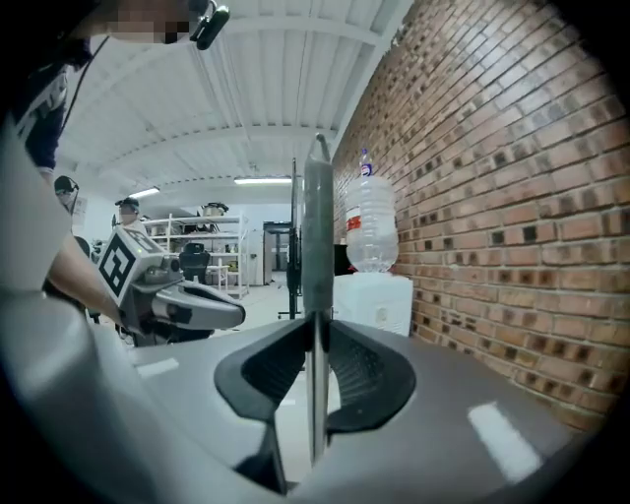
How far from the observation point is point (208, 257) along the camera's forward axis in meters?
2.030

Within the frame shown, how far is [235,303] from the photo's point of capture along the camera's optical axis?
0.165 meters

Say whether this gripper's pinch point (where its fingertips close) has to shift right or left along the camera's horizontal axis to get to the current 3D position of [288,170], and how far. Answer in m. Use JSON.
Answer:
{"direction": "left", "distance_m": 0.668}

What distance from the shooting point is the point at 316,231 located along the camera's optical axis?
0.102 m

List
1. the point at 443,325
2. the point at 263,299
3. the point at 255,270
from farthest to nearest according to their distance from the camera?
the point at 255,270 → the point at 263,299 → the point at 443,325

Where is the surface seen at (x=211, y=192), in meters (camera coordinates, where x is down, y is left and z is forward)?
(-1.437, 2.725, 3.135)

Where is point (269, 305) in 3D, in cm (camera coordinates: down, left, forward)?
(104.3, 92.7, 258.2)

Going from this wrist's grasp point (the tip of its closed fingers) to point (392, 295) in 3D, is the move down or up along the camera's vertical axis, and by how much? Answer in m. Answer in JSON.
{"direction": "down", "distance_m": 0.130}

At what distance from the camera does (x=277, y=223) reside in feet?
13.630

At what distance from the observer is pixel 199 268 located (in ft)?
6.285

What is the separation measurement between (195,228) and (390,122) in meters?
4.371

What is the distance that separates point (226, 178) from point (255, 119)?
196.3 cm

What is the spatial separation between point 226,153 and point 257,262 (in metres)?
3.019

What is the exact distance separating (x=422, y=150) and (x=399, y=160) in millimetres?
184

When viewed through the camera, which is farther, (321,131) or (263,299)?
(263,299)

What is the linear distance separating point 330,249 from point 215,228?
13.600 feet

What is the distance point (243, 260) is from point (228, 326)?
3.538 m

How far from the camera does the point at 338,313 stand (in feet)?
2.278

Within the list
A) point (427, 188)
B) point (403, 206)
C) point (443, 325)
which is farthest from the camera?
point (403, 206)

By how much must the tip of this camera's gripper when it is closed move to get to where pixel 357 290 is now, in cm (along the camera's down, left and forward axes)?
(9.7, -14.6, 41.2)

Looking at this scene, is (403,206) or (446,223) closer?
(446,223)

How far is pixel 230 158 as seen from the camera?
93.89 inches

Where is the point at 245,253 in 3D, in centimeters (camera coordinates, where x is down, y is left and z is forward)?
(9.9, 178.3, 338.4)

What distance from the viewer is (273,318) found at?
202.1 cm

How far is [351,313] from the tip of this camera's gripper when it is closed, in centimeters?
48.0

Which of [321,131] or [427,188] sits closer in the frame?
[427,188]

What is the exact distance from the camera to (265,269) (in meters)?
4.431
